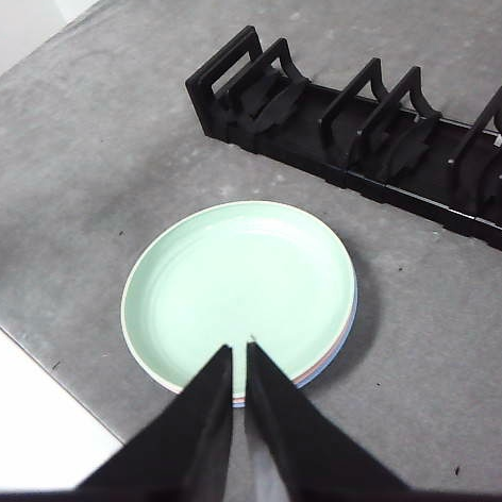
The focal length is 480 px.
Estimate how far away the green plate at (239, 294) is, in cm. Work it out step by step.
Actual span ≈ 20.5 cm
Edge pixels: (124, 340), (352, 265)
Apparent span = √((352 − 124)² + (340 − 265)²) = 240 px
Depth = focal length × actual span ÷ apparent span = 480 × 20.5 ÷ 240 = 41.0 cm
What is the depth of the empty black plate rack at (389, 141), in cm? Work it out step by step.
Actual span ≈ 13.0 cm
Edge pixels: (362, 194), (413, 66)
Apparent span = √((413 − 362)² + (194 − 66)²) = 138 px
Depth = focal length × actual span ÷ apparent span = 480 × 13.0 ÷ 138 = 45.2 cm
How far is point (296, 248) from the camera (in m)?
0.454
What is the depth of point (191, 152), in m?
0.589
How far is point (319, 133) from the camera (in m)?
0.475
